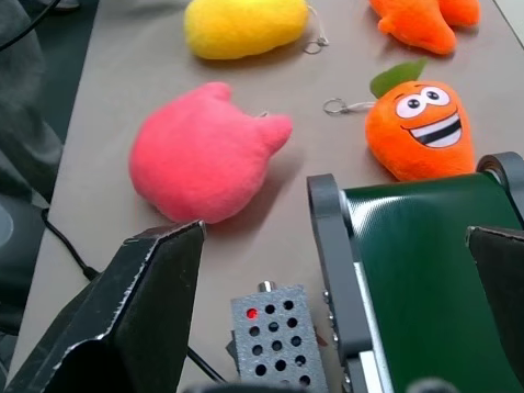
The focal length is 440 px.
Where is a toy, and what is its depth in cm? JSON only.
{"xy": [201, 153], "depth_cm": 25.9}
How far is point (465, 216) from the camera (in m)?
0.211
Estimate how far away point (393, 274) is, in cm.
19.3
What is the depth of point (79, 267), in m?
0.268
